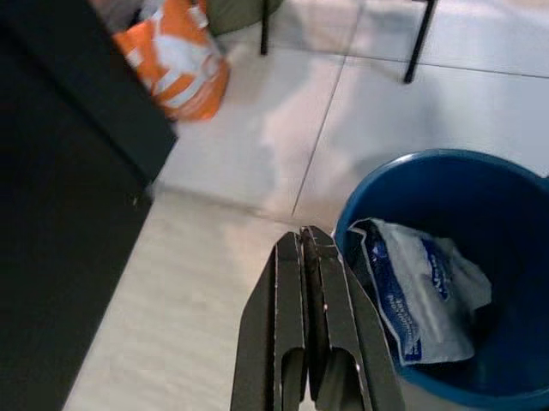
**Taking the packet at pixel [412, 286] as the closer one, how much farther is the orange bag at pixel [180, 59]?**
302 millimetres

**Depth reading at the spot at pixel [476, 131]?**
801 millimetres

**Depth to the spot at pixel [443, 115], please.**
830 millimetres

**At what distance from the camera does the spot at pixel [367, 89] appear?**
892 millimetres

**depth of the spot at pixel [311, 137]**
855 millimetres

